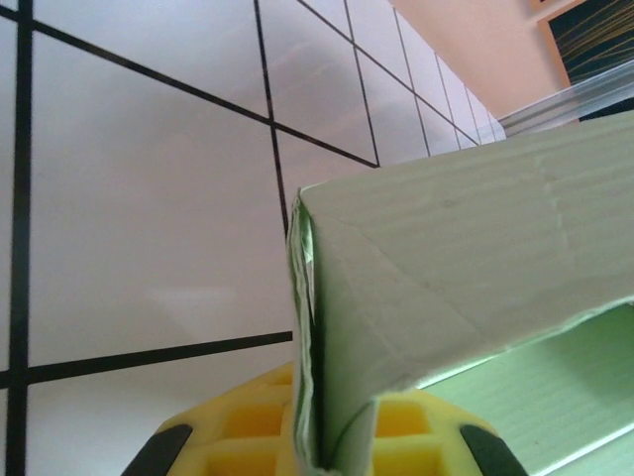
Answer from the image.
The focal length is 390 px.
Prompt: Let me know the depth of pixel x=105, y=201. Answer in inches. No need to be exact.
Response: Close to 5 in.

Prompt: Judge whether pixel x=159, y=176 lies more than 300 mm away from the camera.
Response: No.

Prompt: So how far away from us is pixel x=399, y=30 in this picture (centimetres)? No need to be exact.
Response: Pixel x=399, y=30 sits about 38 cm away.

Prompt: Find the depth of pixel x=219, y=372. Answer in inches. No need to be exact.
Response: I'd estimate 5 in.

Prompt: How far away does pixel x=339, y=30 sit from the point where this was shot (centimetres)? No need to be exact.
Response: Pixel x=339, y=30 sits about 28 cm away.

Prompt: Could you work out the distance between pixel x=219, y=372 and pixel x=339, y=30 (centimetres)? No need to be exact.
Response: Best guess: 25 cm.

